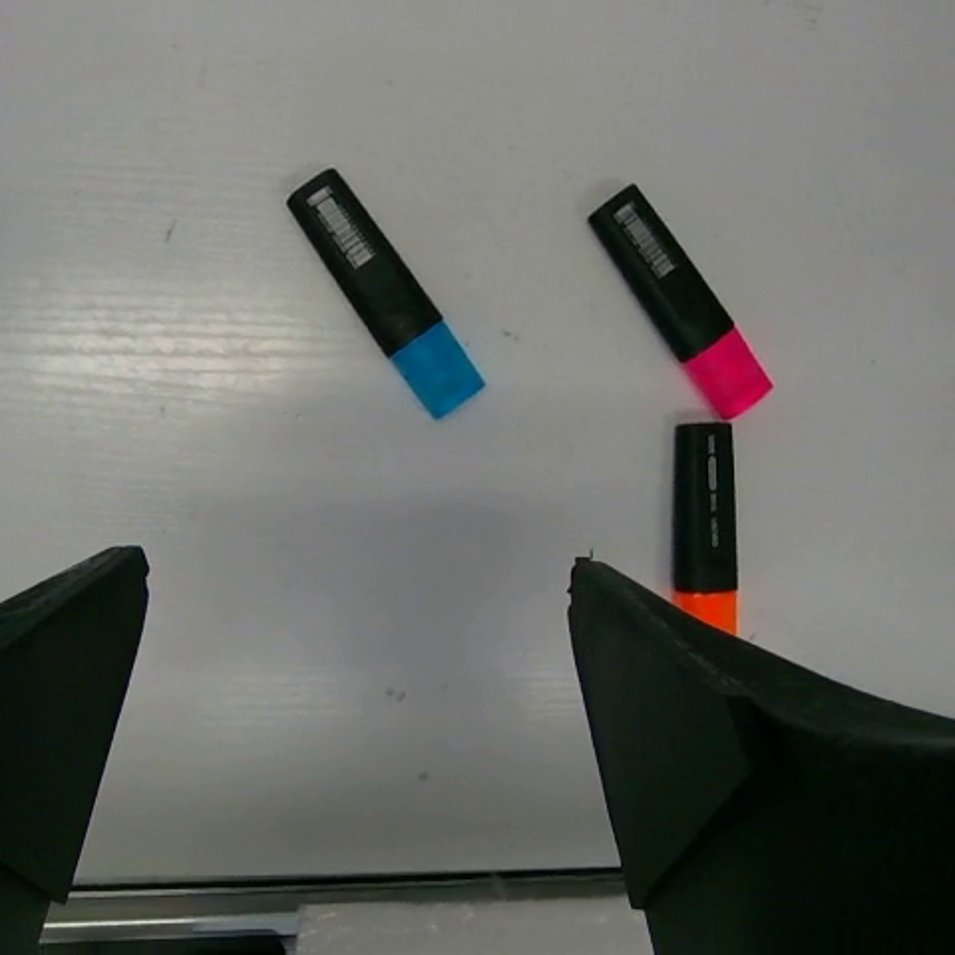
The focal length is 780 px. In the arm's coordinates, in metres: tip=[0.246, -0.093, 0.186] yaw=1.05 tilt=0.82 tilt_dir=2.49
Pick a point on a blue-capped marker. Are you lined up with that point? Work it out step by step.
Blue-capped marker: pixel (398, 313)
Going straight down, the gripper lands at: (311, 495)
Offset right in the picture ≈ 0.033 m
Offset up in the picture ≈ 0.072 m
Picture right, in the arm's axes = (cos(yaw), sin(yaw)) = (cos(1.05), sin(1.05)) = (0.498, 0.867)
Picture up, in the arm's axes = (-sin(yaw), cos(yaw)) = (-0.867, 0.498)
Move = offset right × picture right + offset up × picture up = 0.033 × (0.498, 0.867) + 0.072 × (-0.867, 0.498) = (-0.046, 0.064) m
New position = tip + move = (0.246, -0.093) + (-0.046, 0.064) = (0.200, -0.029) m
Distance to move = √((-0.046)² + 0.064²) = 0.079 m
Lined up (within 0.02 m)? 0.079 ≥ 0.02, so no
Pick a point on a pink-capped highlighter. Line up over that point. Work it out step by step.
Pink-capped highlighter: pixel (687, 313)
Going straight down, the gripper lands at: (311, 495)
Offset right in the picture ≈ 0.152 m
Offset up in the picture ≈ 0.075 m
Picture right, in the arm's axes = (cos(yaw), sin(yaw)) = (cos(1.05), sin(1.05)) = (0.498, 0.867)
Picture up, in the arm's axes = (-sin(yaw), cos(yaw)) = (-0.867, 0.498)
Move = offset right × picture right + offset up × picture up = 0.152 × (0.498, 0.867) + 0.075 × (-0.867, 0.498) = (0.011, 0.169) m
New position = tip + move = (0.246, -0.093) + (0.011, 0.169) = (0.257, 0.076) m
Distance to move = √(0.011² + 0.169²) = 0.169 m
Lined up to begin with (within 0.02 m)? 0.169 ≥ 0.02, so no
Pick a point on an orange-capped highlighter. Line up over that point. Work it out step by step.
Orange-capped highlighter: pixel (705, 512)
Going straight down, the gripper lands at: (311, 495)
Offset right in the picture ≈ 0.165 m
Offset up in the picture ≈ -0.007 m
Picture right, in the arm's axes = (cos(yaw), sin(yaw)) = (cos(1.05), sin(1.05)) = (0.498, 0.867)
Picture up, in the arm's axes = (-sin(yaw), cos(yaw)) = (-0.867, 0.498)
Move = offset right × picture right + offset up × picture up = 0.165 × (0.498, 0.867) + (-0.007) × (-0.867, 0.498) = (0.088, 0.140) m
New position = tip + move = (0.246, -0.093) + (0.088, 0.140) = (0.334, 0.047) m
Distance to move = √(0.088² + 0.140²) = 0.165 m
Lined up to begin with (within 0.02 m)? 0.165 ≥ 0.02, so no
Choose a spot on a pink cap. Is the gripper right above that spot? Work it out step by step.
Pink cap: pixel (727, 373)
Going straight down, the gripper lands at: (311, 495)
Offset right in the picture ≈ 0.170 m
Offset up in the picture ≈ 0.051 m
Picture right, in the arm's axes = (cos(yaw), sin(yaw)) = (cos(1.05), sin(1.05)) = (0.498, 0.867)
Picture up, in the arm's axes = (-sin(yaw), cos(yaw)) = (-0.867, 0.498)
Move = offset right × picture right + offset up × picture up = 0.170 × (0.498, 0.867) + 0.051 × (-0.867, 0.498) = (0.040, 0.173) m
New position = tip + move = (0.246, -0.093) + (0.040, 0.173) = (0.286, 0.080) m
Distance to move = √(0.040² + 0.173²) = 0.178 m
Lined up (within 0.02 m)? 0.178 ≥ 0.02, so no
